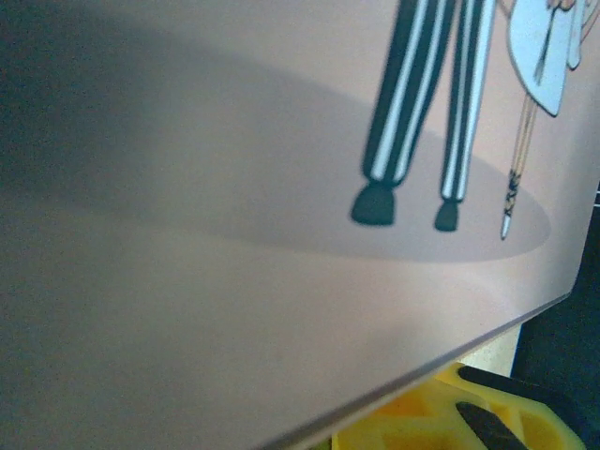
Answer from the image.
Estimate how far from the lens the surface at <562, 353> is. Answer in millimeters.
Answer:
529
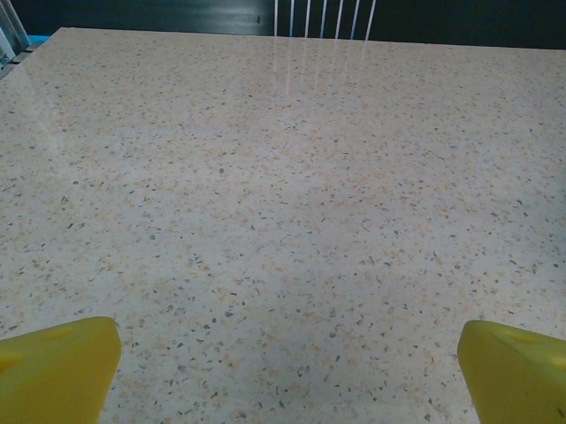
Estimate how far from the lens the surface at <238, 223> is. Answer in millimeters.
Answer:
216
